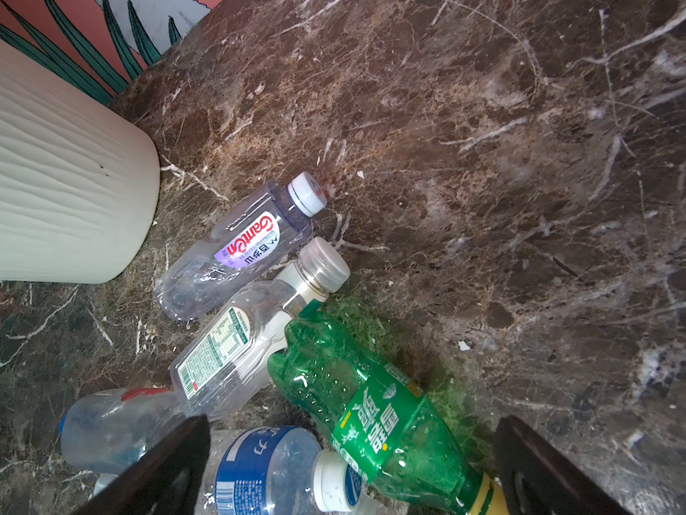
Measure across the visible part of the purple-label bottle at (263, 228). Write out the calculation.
True size ≈ 18.0 cm
Edges: (161, 305), (320, 187)
Size in the image = √((320 − 161)² + (305 − 187)²) = 198 px
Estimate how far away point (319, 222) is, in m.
0.27
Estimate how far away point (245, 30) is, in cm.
36.0
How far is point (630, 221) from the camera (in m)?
0.17
